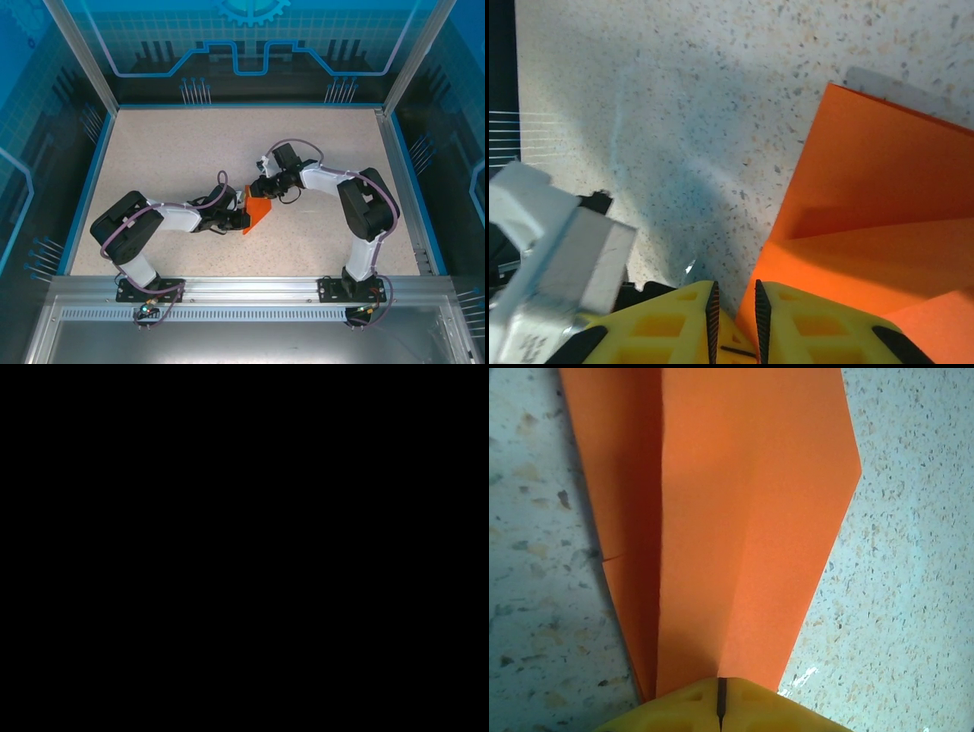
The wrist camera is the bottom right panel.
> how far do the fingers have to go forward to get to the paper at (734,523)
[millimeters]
17 mm
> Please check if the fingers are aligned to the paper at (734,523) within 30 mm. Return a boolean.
false
